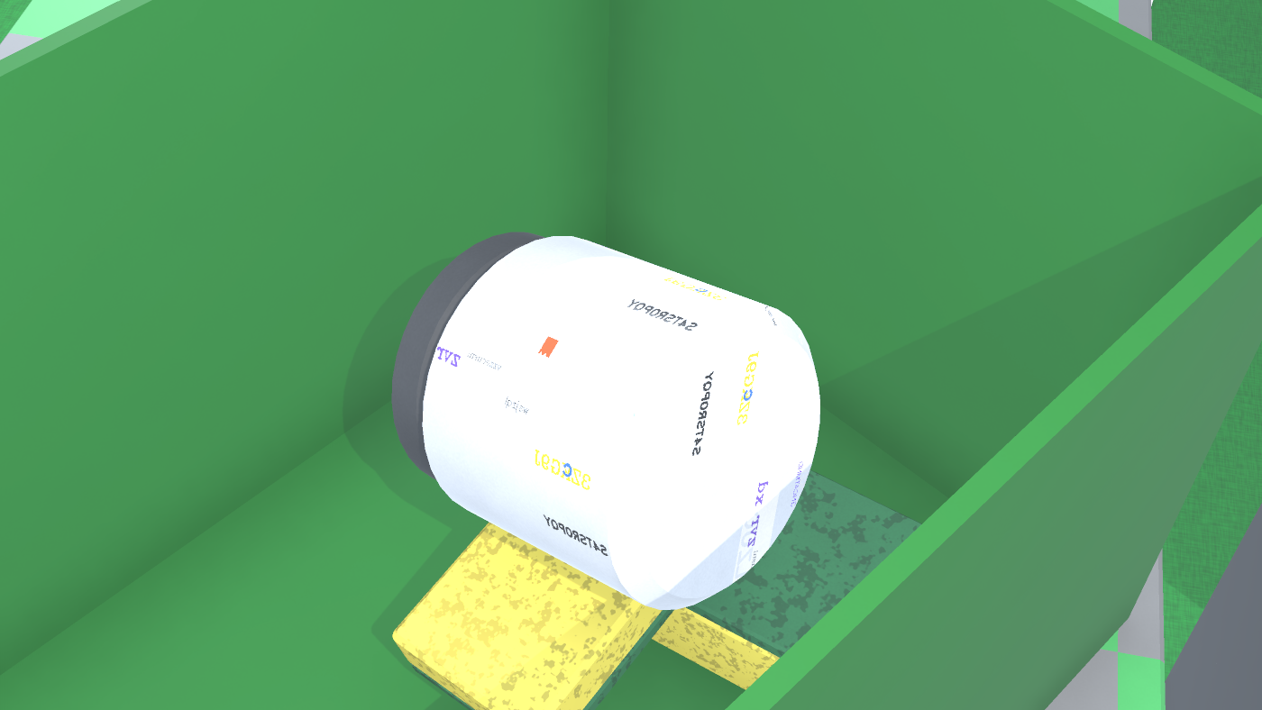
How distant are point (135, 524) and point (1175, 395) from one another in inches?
13.35

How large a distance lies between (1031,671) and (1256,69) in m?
1.64

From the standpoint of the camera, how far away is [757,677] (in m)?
0.53

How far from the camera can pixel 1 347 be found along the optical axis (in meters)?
0.46

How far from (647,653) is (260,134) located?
0.21 metres

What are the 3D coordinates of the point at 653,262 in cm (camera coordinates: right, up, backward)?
(0.9, 3.7, -65.5)

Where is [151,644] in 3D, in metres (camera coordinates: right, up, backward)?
(-0.163, -0.098, -0.549)

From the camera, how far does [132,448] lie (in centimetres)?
52.5

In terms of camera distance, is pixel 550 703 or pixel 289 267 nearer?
pixel 550 703

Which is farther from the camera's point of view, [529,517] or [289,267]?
[289,267]

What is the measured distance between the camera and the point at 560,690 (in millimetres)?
479

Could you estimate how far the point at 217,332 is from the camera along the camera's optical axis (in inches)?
20.63

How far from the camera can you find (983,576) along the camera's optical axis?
0.36m

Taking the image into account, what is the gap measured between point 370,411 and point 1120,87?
306 mm

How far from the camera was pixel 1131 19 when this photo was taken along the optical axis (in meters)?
0.79

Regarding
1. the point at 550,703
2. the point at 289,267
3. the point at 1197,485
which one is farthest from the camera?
the point at 1197,485

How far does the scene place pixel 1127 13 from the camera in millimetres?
795
